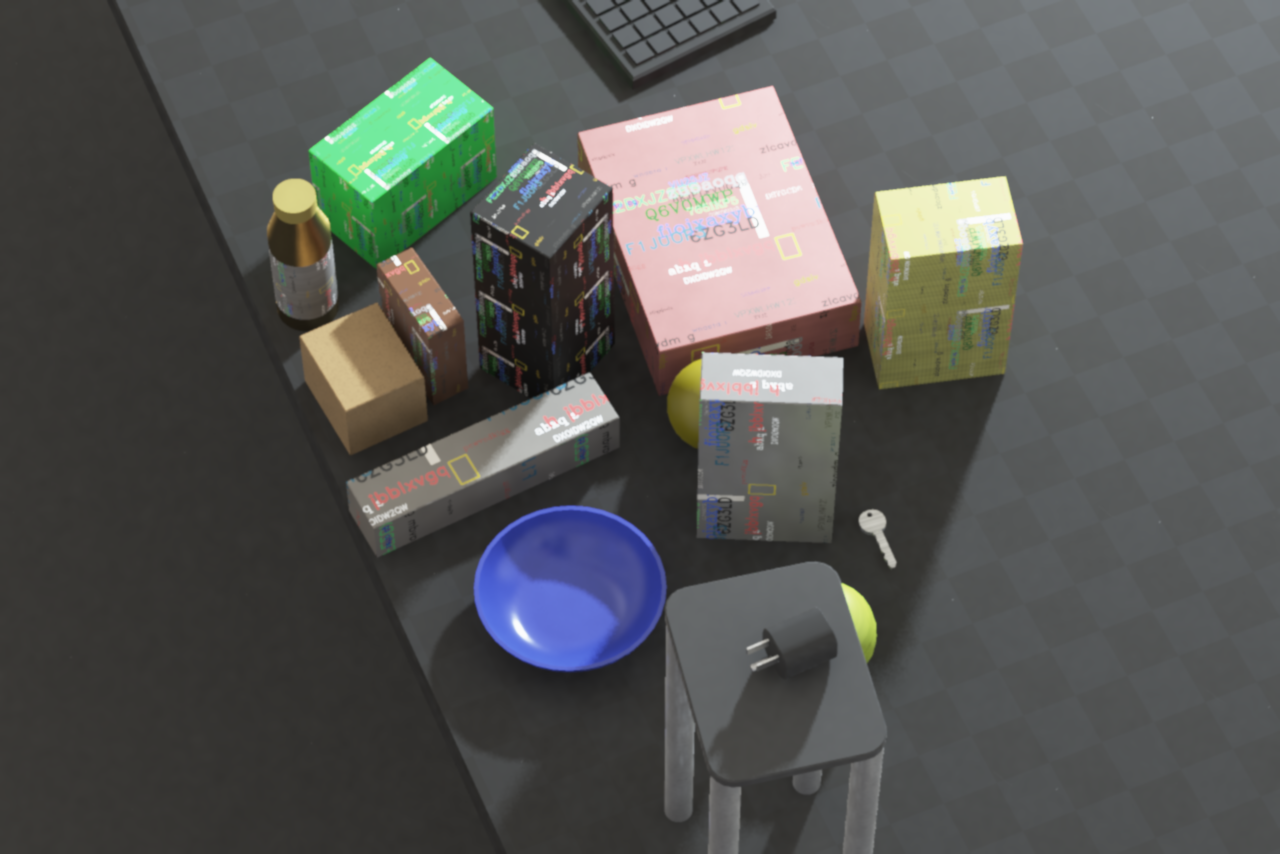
Prompt: How far from the box at (404, 162) is the key at (877, 530), in m? Reply in plain English.
Response: approx 0.43 m

Prompt: Please tell me the depth of the surface at (777, 105) as seen from the camera. Measure in m. Reply in plain English.
Response: Approximately 2.86 m.

Prompt: How much distance separates the camera from the surface at (218, 44), in m? Reply in plain English.
Response: I'd estimate 2.96 m.

Prompt: Are the camera and the key at (877, 530) more than 5.4 m apart? Return a boolean.
Response: False

Prompt: What's the camera depth reading for the bowl at (570, 588), in m? Reply in plain English.
Response: The bowl at (570, 588) sits about 2.69 m away.

Prompt: I want to know how far the surface at (174, 301) is from the camera. Measure in m. Reply in plain English.
Response: Somewhere near 3.61 m.

Prompt: i need the depth for the box at (404, 162)
Measure in m. Reply in plain English.
Response: Approximately 2.79 m.

